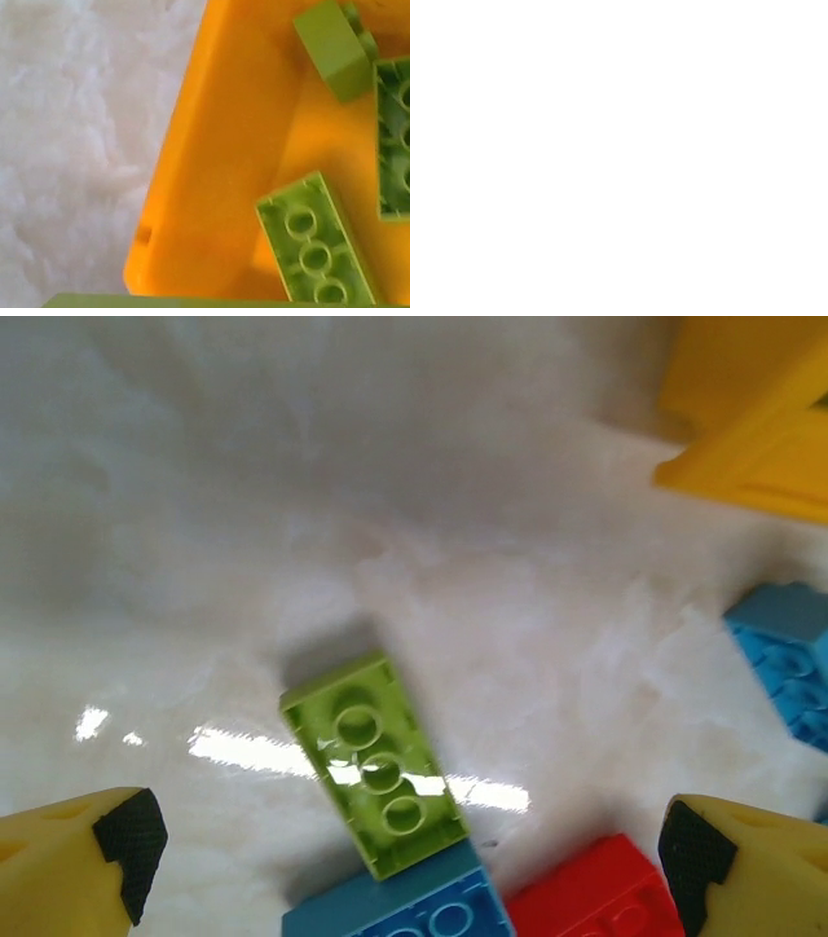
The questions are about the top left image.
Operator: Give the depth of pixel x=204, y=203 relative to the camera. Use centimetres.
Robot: 19.2
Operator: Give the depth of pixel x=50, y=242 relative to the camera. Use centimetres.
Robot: 30.2
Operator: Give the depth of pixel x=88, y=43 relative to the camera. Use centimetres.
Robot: 32.4
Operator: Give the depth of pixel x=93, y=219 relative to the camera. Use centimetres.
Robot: 29.0
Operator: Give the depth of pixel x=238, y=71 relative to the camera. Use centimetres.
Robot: 19.3
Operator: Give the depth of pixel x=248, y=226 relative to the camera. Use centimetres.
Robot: 22.7
